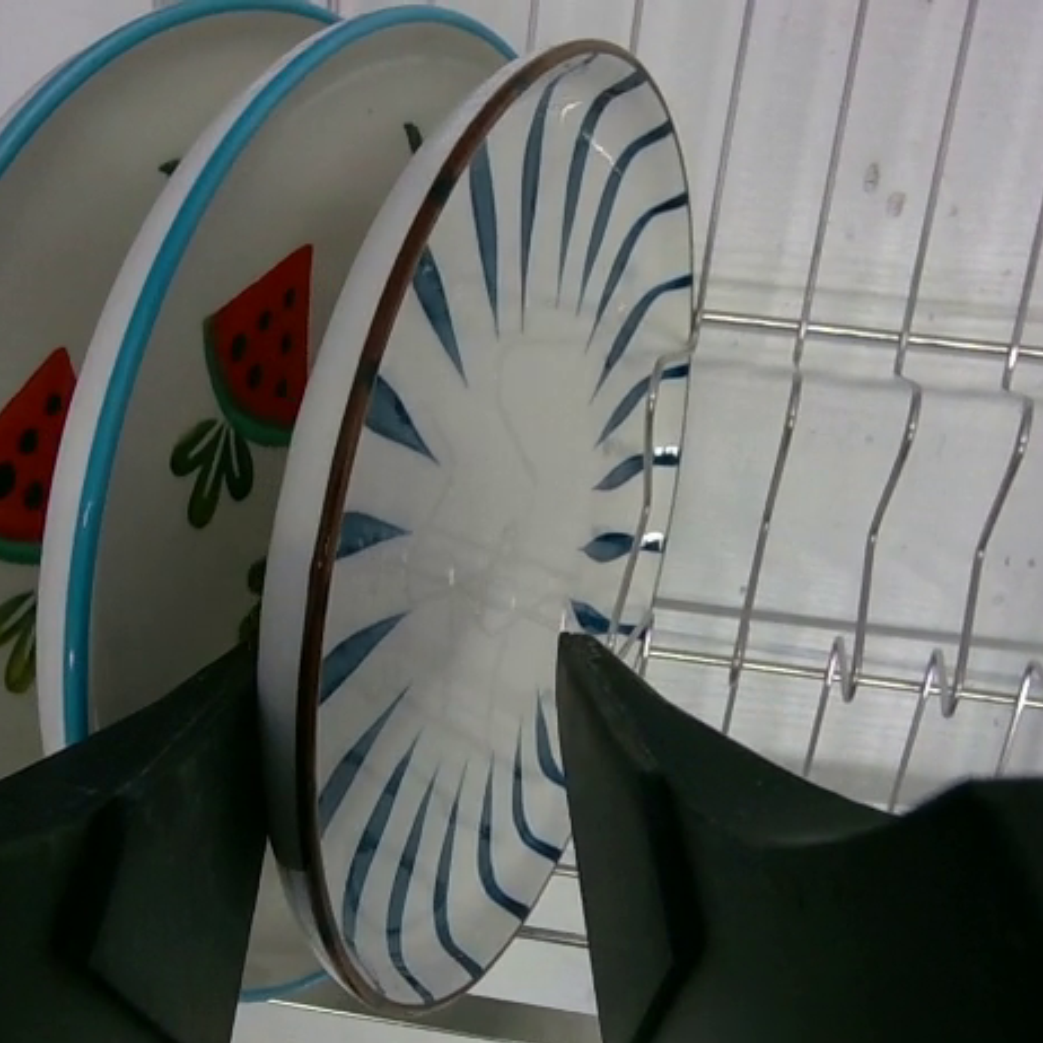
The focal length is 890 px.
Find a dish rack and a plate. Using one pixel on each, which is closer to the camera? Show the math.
Dish rack: pixel (913, 599), depth ~ 29.7 cm
Plate: pixel (461, 502), depth ~ 16.9 cm
Depths: 16.9 < 29.7
Closer to the camera: plate
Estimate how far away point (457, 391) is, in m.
0.16
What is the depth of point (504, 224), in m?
0.15
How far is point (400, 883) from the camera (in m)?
0.16
